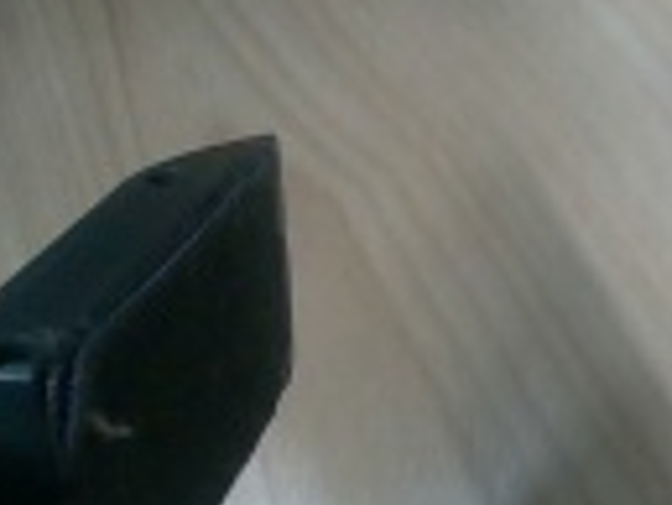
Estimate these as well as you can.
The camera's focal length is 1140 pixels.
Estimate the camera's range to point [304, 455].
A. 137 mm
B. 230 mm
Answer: A
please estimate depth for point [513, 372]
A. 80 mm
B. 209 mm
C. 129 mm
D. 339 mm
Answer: C
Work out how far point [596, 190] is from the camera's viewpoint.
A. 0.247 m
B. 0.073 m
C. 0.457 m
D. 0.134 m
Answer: D
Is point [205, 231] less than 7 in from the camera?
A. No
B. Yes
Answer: B
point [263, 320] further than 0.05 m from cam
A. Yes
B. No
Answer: A
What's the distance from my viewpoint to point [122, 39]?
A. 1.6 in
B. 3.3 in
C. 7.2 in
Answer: C
